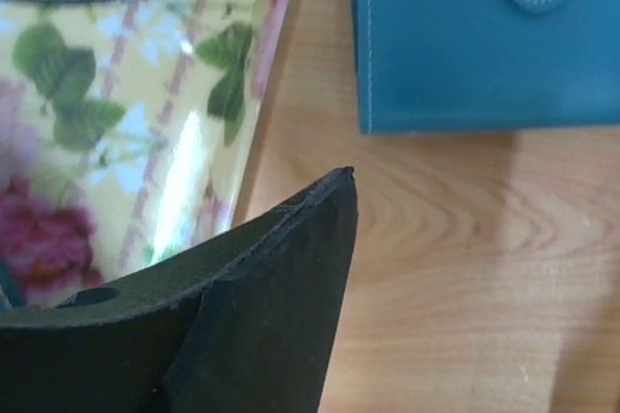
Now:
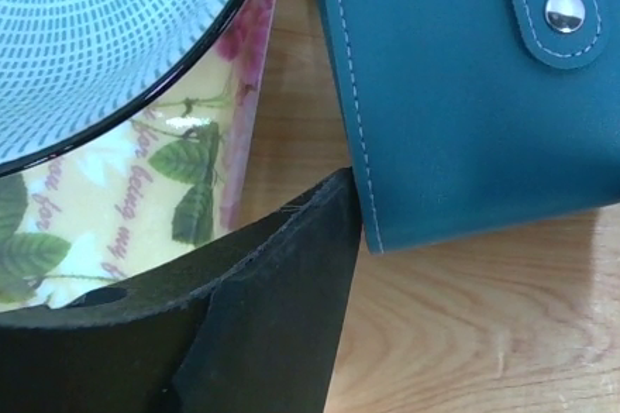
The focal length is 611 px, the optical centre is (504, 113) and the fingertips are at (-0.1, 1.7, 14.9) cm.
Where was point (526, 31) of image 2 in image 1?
out of view
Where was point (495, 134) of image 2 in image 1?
[471, 55]
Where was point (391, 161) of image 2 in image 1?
[389, 57]
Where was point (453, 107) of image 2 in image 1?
[440, 21]
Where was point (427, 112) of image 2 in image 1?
[421, 22]
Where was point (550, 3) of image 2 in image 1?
out of view
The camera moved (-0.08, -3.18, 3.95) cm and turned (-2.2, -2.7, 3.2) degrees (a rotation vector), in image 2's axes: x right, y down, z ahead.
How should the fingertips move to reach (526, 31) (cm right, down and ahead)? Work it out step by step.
Same point in image 1: out of view, so can't triangulate
Depth ≈ 13.9 cm
Right of the camera = (x - centre x) * depth / focal length = (526 - 504) * 13.9 / 611 = 0.5 cm
Down from the camera = (y - centre y) * depth / focal length = (31 - 113) * 13.9 / 611 = -1.9 cm
Offset = (right, down, depth) - fingertips = (0.5, -1.9, 13.9) - (-0.1, 1.7, 14.9) = (0.6, -3.6, -1.0) cm
Between the fingers? no
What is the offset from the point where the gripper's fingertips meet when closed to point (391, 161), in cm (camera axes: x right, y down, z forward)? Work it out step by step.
Same point in image 1: (389, 57)
Lens distortion: small
Corrected for the turn = (389, 57) rotated by (2.2, 2.7, -3.2) degrees = (415, 39)
Shift in y = 39 - 161 = -122 px
Pixels from centre = 39 - 113 = -74 px
Depth = (focal length * move down - pixels from centre * move ahead) / shift = (611 * (-3.18) - (-74) * 3.95) / (-122) = (-1942.98 - (-292.3)) / (-122) = -1650.68 / (-122) = 13.5 cm
Right of the camera = (x - centre x) * depth / focal length = (391 - 504) * 13.5 / 611 = -2.5 cm
Down from the camera = (y - centre y) * depth / focal length = (161 - 113) * 13.5 / 611 = 1.1 cm
Offset = (right, down, depth) - fingertips = (-2.5, 1.1, 13.5) - (-0.1, 1.7, 14.9) = (-2.4, -0.6, -1.4) cm
Between the fingers? maybe
